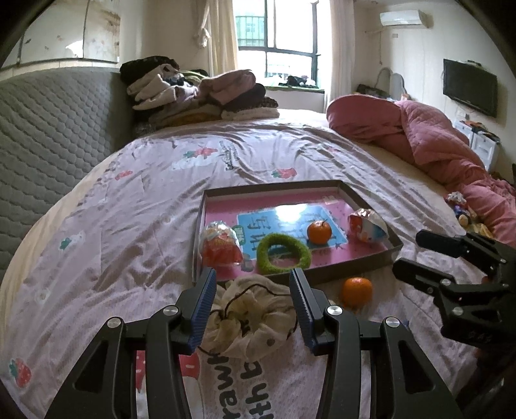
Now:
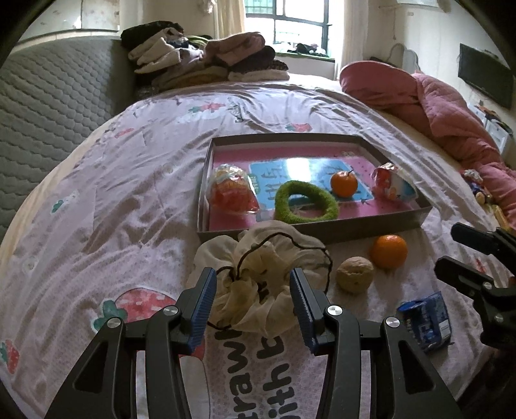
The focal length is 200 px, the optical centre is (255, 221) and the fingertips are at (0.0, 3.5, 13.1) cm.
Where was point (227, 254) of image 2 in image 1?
[217, 300]
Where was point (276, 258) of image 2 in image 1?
[255, 302]
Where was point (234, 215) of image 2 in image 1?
[222, 266]
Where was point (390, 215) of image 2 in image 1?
[360, 259]
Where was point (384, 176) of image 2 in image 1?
[356, 222]
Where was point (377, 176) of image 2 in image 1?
[350, 222]
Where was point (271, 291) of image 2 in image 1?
[252, 327]
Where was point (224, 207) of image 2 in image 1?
[214, 260]
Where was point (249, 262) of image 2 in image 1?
[234, 306]
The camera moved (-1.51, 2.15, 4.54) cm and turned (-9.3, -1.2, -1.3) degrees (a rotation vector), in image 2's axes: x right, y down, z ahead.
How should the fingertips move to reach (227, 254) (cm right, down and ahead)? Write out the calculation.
In image 1: (217, 300)
Lens distortion: too large to triangulate
Depth ~ 14.3 cm
Right of the camera = (x - centre x) * depth / focal length = (227 - 255) * 14.3 / 200 = -2.0 cm
Down from the camera = (y - centre y) * depth / focal length = (254 - 221) * 14.3 / 200 = 2.4 cm
Offset = (right, down, depth) - fingertips = (-2.0, 2.4, 14.3) - (0.0, 3.5, 13.1) = (-2.0, -1.1, 1.2) cm
Would closing now pinch that exact spot? maybe
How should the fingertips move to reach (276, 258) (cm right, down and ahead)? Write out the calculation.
In image 1: (255, 302)
Lens distortion: too large to triangulate
Depth ~ 15.2 cm
Right of the camera = (x - centre x) * depth / focal length = (276 - 255) * 15.2 / 200 = 1.6 cm
Down from the camera = (y - centre y) * depth / focal length = (258 - 221) * 15.2 / 200 = 2.8 cm
Offset = (right, down, depth) - fingertips = (1.6, 2.8, 15.2) - (0.0, 3.5, 13.1) = (1.6, -0.7, 2.1) cm
Would closing now pinch that exact spot? no
